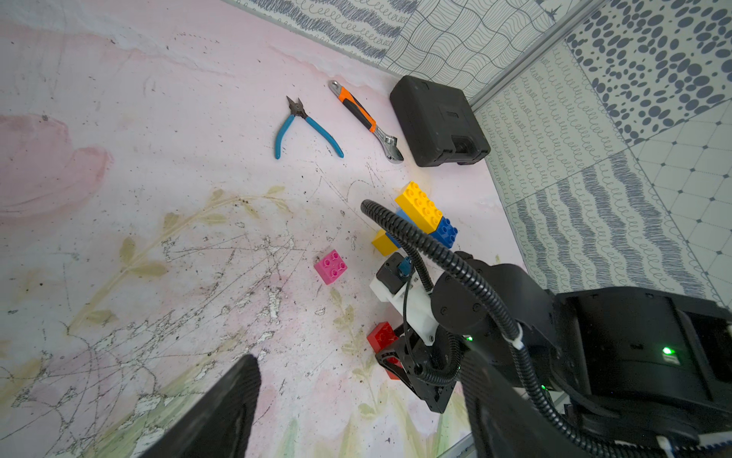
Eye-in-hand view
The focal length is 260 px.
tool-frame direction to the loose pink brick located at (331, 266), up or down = down
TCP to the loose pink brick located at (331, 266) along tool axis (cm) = 22.1
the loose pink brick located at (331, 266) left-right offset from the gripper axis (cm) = left by 4.0
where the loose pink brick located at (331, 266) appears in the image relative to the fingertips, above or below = above
